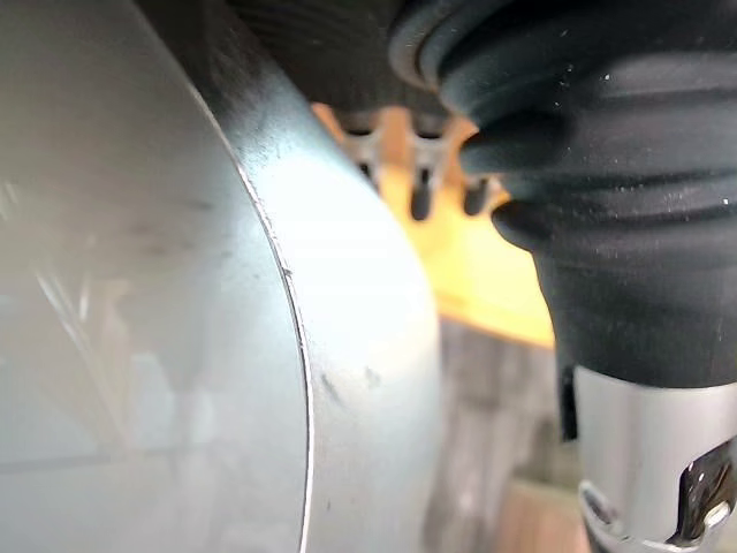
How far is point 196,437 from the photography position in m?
0.06

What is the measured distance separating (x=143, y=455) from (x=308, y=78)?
3.20 inches

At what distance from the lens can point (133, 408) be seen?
6.3 centimetres

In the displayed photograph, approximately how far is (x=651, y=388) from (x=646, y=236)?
0.073 ft

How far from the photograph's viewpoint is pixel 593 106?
0.04m

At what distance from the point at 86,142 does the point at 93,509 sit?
0.209 ft

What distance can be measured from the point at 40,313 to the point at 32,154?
28 mm

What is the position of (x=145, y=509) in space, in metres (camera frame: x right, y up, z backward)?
(-0.042, -0.040, -0.061)

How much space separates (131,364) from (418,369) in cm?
6.5

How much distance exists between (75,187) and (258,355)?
0.04 meters

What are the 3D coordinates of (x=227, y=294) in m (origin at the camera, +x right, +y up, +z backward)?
(-0.027, -0.001, -0.061)

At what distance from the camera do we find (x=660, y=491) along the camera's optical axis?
0.05 metres

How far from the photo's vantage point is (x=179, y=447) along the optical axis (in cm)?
6.3

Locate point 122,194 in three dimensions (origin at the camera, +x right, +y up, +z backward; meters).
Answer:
(-0.045, 0.016, -0.061)

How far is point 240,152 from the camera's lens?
0.05 metres

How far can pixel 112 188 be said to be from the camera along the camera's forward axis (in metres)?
0.06

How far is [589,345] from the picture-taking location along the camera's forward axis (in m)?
0.06

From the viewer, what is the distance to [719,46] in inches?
1.61
